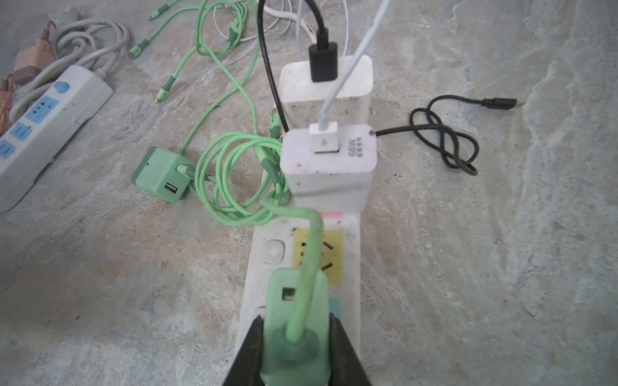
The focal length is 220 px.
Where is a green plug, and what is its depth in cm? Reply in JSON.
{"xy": [164, 170], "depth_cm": 20.0}
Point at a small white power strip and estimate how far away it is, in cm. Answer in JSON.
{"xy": [52, 107], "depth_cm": 26.8}
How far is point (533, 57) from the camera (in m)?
0.213
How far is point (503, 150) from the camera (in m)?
0.186
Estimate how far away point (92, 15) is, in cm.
40.7
